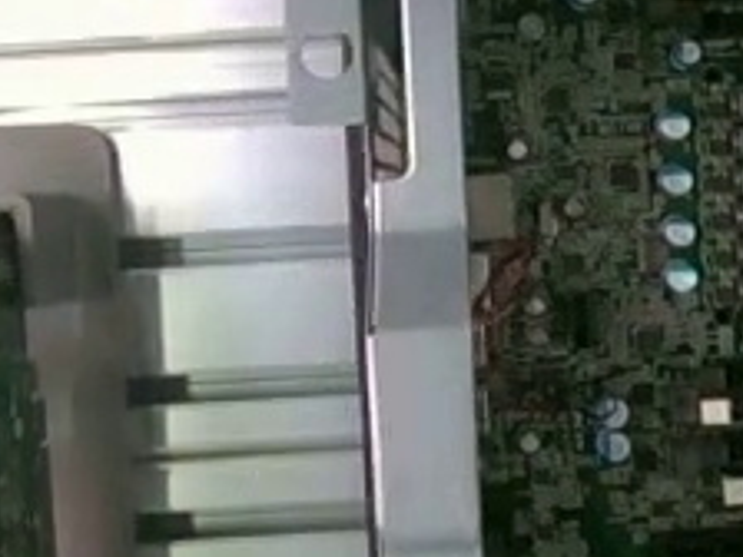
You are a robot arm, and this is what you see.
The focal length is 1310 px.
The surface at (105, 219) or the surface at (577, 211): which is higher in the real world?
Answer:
surface at (577, 211)
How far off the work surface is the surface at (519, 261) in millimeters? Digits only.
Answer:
17
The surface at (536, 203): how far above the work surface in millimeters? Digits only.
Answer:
16
